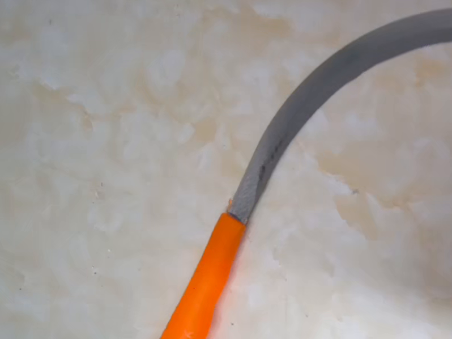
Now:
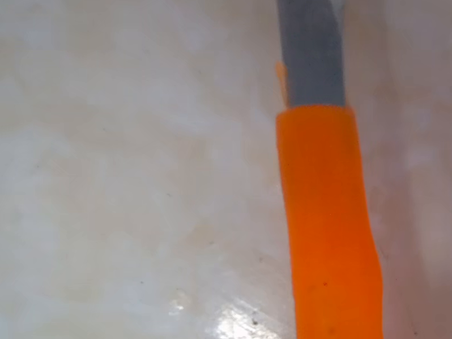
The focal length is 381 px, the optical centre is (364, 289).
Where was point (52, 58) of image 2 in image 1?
[142, 225]
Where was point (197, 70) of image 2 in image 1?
[195, 216]
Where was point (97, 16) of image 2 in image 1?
[157, 205]
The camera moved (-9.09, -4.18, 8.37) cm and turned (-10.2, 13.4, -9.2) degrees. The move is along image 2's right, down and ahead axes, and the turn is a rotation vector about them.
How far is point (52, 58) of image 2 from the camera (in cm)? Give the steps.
In image 1: (142, 225)
Lens distortion: small, but non-square pixels can throw off triangulation
Depth ~ 9.4 cm
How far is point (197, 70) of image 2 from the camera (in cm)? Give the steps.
In image 1: (195, 216)
Lens distortion: small, but non-square pixels can throw off triangulation
Depth ~ 9.4 cm
